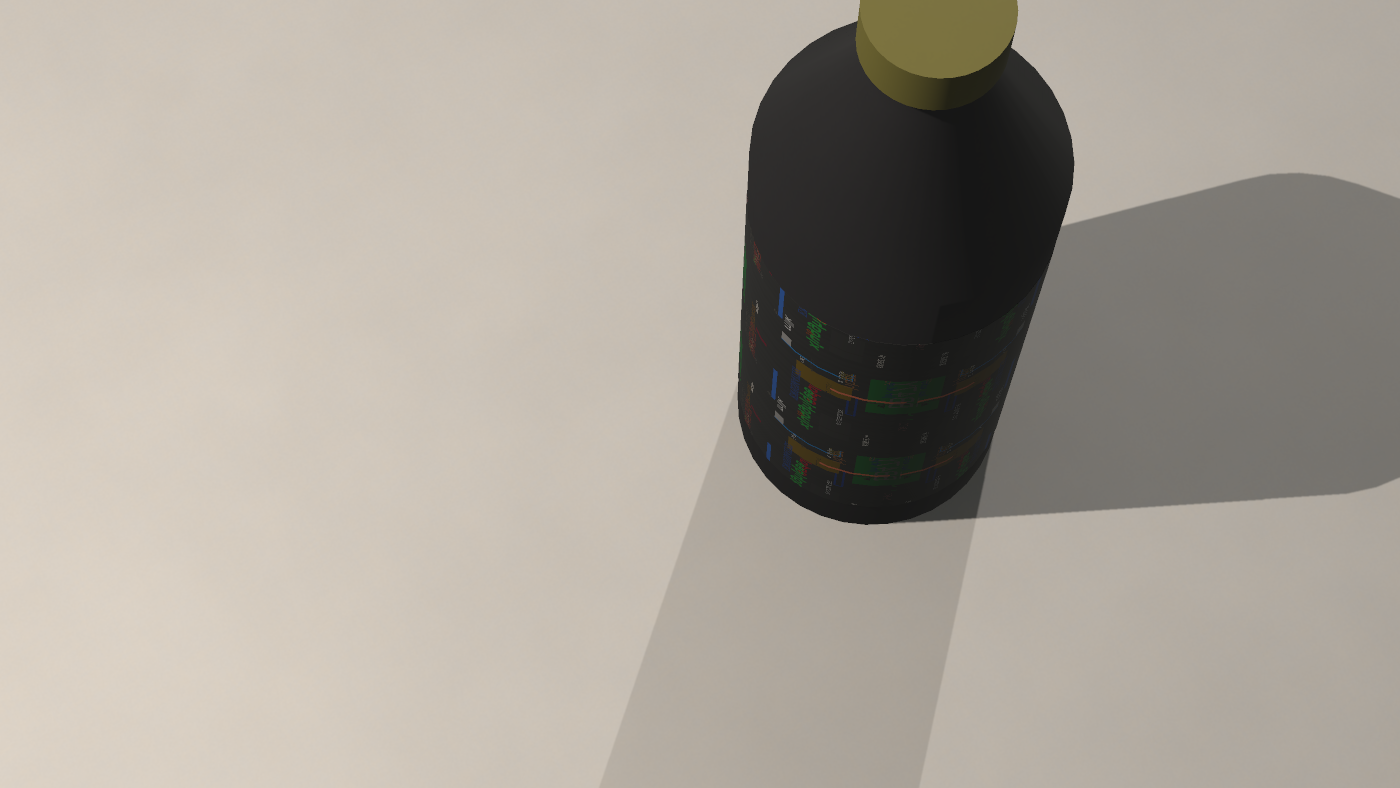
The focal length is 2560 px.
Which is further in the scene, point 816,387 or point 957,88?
point 816,387

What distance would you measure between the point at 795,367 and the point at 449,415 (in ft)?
0.421

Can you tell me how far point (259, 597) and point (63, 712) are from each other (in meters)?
0.057

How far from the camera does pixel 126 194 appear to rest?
2.301 feet

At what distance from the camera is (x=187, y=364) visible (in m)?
0.684

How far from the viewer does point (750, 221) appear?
1.833 feet

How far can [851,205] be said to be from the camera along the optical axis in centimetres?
51.8

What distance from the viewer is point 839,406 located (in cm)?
59.2

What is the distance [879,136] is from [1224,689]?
0.715ft

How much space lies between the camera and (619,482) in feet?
2.205

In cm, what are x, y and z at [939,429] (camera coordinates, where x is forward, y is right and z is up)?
(60.6, 5.7, -0.8)

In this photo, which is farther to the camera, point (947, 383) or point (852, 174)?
point (947, 383)

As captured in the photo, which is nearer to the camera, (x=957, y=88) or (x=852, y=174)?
(x=957, y=88)

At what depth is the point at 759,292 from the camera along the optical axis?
1.887ft

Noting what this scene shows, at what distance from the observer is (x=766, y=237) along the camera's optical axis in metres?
0.544

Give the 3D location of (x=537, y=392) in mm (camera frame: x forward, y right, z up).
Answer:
(681, -43, 0)

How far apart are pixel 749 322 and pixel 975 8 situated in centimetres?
13.8

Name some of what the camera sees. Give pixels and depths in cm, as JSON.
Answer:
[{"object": "bottle", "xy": [895, 254], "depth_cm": 52.2}]
